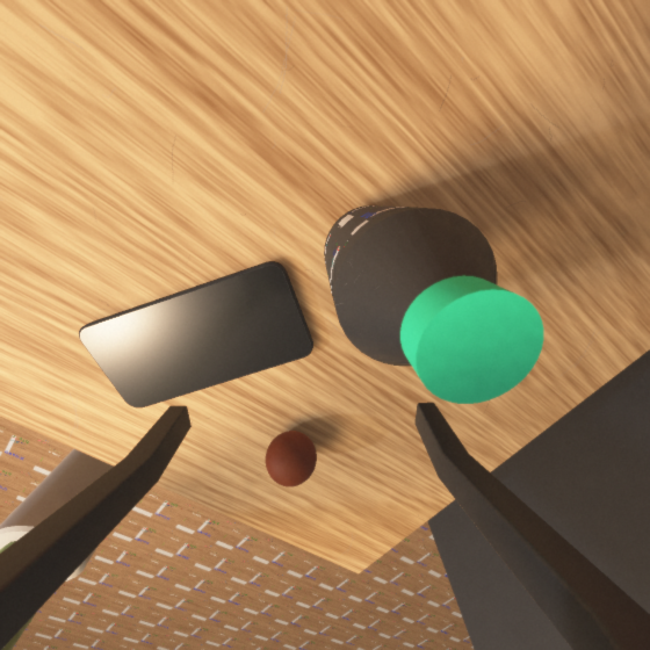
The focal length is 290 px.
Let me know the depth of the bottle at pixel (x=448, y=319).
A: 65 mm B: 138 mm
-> A: 65 mm
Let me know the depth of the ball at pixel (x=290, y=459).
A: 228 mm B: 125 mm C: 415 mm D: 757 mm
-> A: 228 mm
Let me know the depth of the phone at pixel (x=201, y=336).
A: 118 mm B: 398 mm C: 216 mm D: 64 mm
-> C: 216 mm
